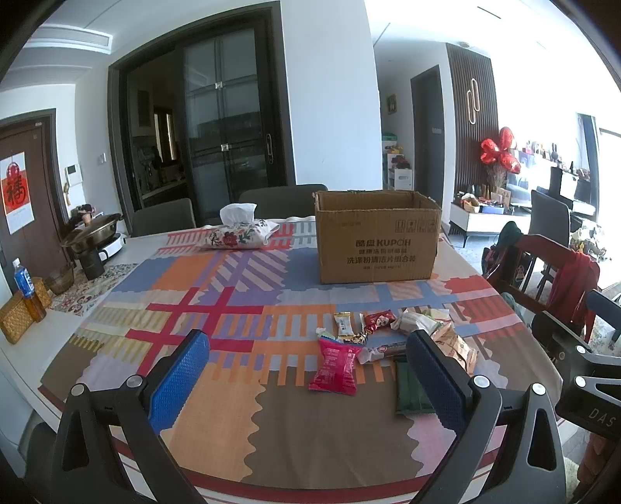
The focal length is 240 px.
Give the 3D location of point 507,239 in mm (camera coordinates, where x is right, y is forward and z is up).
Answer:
(600, 527, 74)

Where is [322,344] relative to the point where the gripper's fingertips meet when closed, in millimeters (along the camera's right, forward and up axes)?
(19, 168, -71)

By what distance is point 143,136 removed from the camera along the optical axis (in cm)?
207.7

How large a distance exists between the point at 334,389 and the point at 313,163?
58.12 inches

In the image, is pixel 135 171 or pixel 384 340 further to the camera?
pixel 135 171

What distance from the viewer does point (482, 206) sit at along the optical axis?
1904 mm

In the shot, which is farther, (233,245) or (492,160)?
(492,160)

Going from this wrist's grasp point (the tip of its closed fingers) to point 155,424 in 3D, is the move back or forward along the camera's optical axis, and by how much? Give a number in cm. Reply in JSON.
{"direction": "back", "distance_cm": 7.8}

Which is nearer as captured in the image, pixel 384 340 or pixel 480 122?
pixel 384 340

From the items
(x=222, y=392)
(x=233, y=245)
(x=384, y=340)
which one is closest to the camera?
(x=222, y=392)

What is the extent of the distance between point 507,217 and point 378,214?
2636 mm

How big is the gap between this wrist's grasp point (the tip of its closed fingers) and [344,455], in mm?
173

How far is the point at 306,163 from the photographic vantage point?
1.485 meters

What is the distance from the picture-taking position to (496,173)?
6.255 ft

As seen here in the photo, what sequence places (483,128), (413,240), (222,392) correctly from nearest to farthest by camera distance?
(222,392) < (413,240) < (483,128)

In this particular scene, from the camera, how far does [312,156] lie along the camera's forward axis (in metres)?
1.464

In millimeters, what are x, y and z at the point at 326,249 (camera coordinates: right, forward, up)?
(34, 424, 26)

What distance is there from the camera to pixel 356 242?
0.415 metres

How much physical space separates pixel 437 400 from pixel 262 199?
0.933 metres

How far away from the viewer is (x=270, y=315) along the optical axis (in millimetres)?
396

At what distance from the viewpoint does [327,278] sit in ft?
1.499

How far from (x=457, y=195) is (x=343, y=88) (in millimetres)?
1746

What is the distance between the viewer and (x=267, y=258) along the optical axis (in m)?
0.592

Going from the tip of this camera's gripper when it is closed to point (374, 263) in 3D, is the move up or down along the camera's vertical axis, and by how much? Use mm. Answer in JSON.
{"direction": "up", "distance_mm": 36}

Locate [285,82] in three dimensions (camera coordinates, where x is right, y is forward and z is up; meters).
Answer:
(-0.141, 1.217, 1.172)

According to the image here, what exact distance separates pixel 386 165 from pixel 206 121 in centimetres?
320.3

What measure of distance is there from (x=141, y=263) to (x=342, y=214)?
26.08 inches
